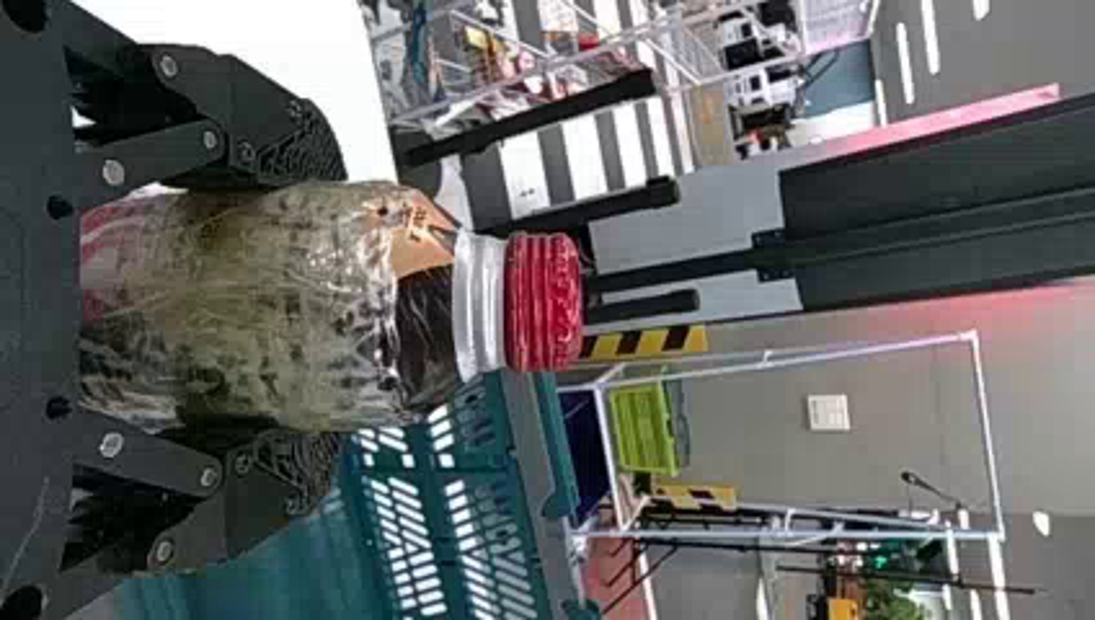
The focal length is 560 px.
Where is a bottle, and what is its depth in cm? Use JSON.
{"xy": [298, 303], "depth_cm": 13.7}
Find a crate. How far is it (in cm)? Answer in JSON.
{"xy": [440, 517], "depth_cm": 51.2}
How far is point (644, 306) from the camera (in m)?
1.66
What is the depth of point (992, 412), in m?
1.74
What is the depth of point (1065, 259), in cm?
109.2
